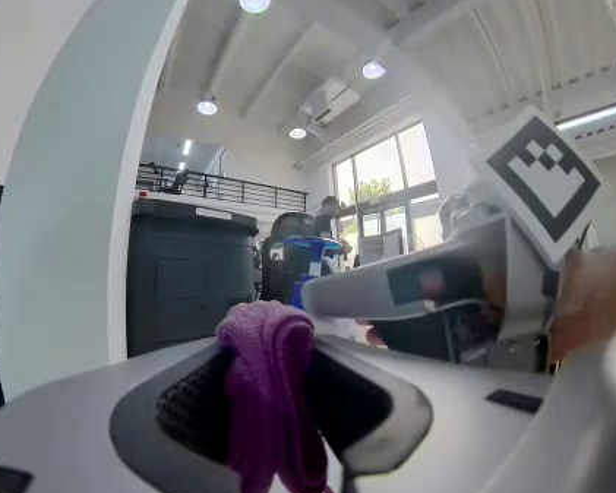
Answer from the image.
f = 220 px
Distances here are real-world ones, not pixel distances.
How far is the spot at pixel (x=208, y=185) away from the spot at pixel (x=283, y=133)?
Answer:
About 2.90 m, straight-line.
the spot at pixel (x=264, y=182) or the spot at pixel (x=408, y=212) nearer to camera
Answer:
I'd say the spot at pixel (x=408, y=212).
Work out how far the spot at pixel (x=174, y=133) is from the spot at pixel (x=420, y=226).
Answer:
It comes to 6.50 m.
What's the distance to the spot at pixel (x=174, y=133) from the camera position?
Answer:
Somewhere near 4.64 m.
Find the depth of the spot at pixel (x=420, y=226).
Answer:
4.94 m.
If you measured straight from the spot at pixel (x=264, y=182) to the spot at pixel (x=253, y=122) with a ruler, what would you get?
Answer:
About 1.90 m apart.
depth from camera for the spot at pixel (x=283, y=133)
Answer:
Close to 6.39 m.
